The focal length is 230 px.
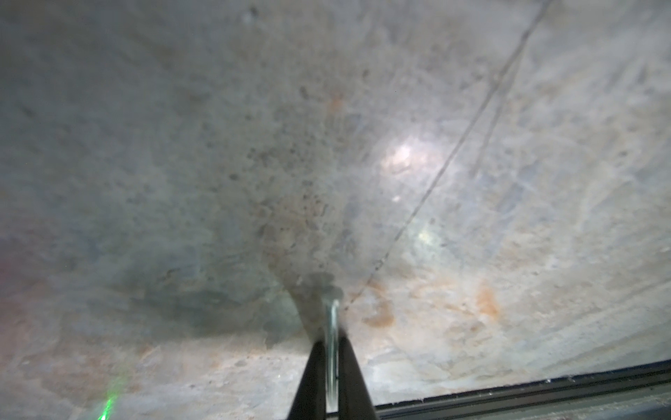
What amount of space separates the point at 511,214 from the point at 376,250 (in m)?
0.037

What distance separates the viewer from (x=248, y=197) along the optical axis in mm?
52

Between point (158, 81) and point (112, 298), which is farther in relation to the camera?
point (112, 298)

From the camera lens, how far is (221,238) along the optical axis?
5.8 cm

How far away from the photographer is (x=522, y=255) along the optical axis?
0.075 m

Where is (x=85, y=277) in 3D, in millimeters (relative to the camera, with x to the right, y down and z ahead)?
(-63, 15, 60)

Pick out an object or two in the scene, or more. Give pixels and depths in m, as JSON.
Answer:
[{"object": "nail", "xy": [332, 323], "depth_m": 0.085}]

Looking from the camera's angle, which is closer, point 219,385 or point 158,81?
point 158,81

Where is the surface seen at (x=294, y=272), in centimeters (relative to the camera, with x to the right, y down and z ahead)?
(-1.0, 1.5, 6.8)

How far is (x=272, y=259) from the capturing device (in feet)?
0.209

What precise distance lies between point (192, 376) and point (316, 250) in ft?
0.279

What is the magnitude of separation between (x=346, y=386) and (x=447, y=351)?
6.8cm

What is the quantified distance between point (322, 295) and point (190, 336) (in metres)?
0.049

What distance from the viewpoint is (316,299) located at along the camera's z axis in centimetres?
7.6

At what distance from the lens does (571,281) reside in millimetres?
87

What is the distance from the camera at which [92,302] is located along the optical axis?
66 mm

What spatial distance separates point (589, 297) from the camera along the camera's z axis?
0.096 m

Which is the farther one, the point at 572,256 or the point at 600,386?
the point at 600,386
